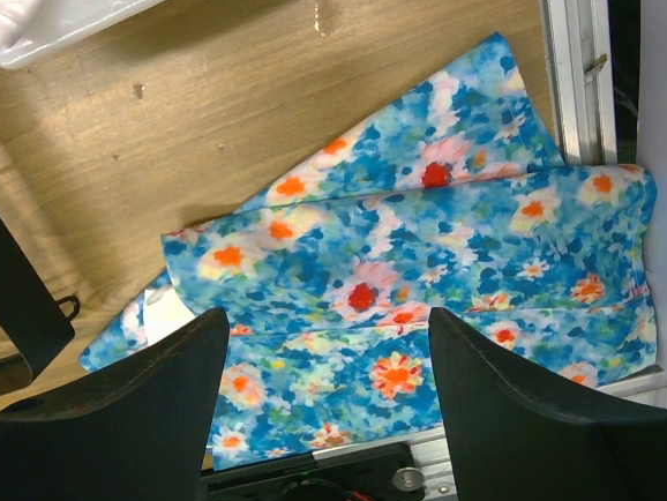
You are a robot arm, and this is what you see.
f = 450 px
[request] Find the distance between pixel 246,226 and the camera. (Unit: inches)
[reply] Depth: 11.9 in.
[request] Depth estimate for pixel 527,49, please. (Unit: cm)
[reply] Around 26.8 cm.
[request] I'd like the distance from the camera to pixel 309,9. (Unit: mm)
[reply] The camera is 264 mm from pixel 309,9.
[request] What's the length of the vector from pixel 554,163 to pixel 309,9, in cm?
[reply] Roughly 18.0 cm in a straight line.
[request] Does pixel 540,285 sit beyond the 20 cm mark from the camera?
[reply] Yes.
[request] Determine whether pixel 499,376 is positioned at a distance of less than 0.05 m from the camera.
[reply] No.
